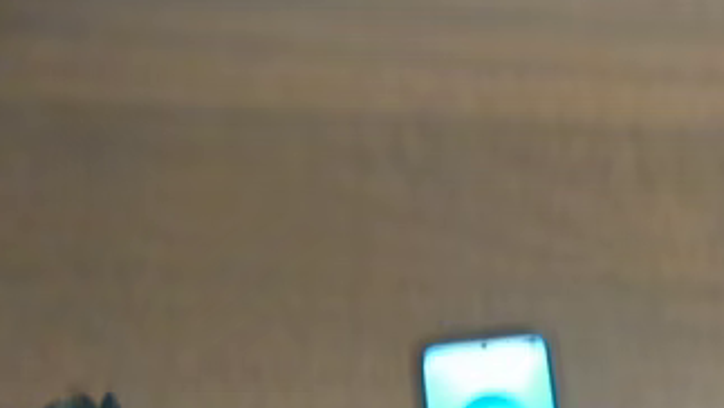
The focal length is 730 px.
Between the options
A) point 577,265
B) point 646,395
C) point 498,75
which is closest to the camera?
point 646,395

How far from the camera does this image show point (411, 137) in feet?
1.535

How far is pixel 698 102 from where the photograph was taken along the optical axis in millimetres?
465

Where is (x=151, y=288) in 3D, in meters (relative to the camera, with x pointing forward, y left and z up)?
(0.448, 0.120, -0.049)

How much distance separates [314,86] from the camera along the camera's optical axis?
483 mm

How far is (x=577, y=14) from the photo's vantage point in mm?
489

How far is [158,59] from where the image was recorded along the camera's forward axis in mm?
494

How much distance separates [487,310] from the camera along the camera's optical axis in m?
0.431

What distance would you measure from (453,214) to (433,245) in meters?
0.024

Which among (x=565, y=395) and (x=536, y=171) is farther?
(x=536, y=171)

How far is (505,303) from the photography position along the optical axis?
1.417 feet

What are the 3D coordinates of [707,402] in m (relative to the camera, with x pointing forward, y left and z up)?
(0.406, -0.203, -0.118)

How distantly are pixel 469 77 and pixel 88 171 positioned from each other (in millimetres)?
245

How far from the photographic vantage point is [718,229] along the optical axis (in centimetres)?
43.7

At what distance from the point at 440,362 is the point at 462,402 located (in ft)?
0.084

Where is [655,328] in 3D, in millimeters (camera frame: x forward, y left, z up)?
(421, -178, -76)

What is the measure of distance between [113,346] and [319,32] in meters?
0.231

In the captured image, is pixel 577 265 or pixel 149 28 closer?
pixel 577 265

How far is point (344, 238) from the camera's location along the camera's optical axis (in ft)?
1.477

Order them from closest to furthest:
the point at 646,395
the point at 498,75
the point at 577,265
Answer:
the point at 646,395 → the point at 577,265 → the point at 498,75

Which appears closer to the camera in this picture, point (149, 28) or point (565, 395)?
point (565, 395)

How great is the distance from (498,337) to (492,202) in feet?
0.275

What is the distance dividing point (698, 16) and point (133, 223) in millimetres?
399
